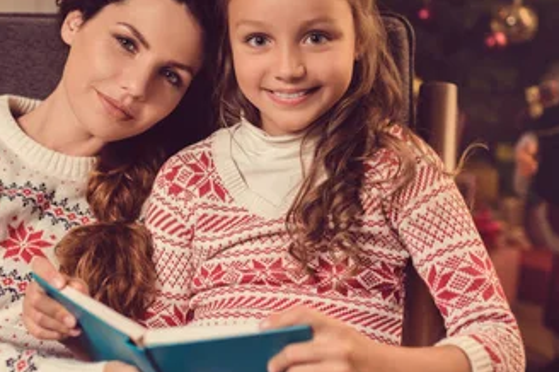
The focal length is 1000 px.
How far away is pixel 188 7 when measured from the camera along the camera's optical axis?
52.9 inches

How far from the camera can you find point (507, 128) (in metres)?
3.69

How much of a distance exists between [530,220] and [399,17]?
6.64 feet

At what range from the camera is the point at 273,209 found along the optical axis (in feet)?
4.38

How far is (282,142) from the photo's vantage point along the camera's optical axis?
1351 mm

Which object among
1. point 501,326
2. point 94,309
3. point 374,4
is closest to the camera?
point 94,309

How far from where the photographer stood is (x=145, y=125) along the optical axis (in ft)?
4.47

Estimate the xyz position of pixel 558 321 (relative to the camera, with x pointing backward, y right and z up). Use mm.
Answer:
(-2614, 721, -350)

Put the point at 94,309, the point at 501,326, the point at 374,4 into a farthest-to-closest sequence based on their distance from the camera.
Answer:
the point at 374,4 → the point at 501,326 → the point at 94,309

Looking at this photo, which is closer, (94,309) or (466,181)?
(94,309)

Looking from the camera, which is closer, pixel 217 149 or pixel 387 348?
pixel 387 348

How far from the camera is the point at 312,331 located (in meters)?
0.93

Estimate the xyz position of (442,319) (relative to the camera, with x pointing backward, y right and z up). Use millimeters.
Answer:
(-1230, 199, -163)

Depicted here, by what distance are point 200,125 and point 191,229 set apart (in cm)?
21

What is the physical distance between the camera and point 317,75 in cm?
127

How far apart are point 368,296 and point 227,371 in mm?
378

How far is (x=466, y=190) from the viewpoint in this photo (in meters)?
1.41

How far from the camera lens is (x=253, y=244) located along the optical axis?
1333 mm

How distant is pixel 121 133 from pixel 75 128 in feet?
0.28

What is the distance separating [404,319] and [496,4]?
5.90 feet

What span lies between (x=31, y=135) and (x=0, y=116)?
2.0 inches

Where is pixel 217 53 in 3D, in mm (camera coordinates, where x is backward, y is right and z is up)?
(-1400, -88, 187)
